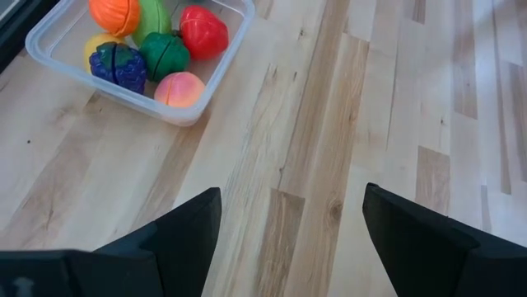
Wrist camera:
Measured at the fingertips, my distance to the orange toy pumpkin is twenty-seven centimetres.
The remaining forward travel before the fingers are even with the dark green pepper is nineteen centimetres.
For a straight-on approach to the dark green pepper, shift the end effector eleven centimetres to the left and six centimetres up.
